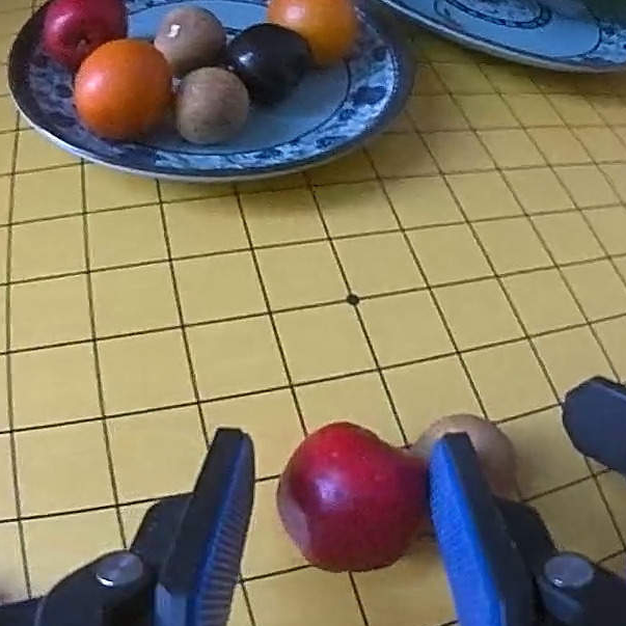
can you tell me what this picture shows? a gripper with blue-padded jaws is around a red fruit on a yellow surface with a black grid, with a brown round item beside it and a patterned plate of fruit-like items further back.
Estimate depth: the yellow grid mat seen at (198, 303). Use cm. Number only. 16.8
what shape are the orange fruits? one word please round
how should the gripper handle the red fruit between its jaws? close the jaws gently and evenly around it so it doesn't get bruised or slip out.
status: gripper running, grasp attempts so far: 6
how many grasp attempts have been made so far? there have been 6 grasp attempts so far.
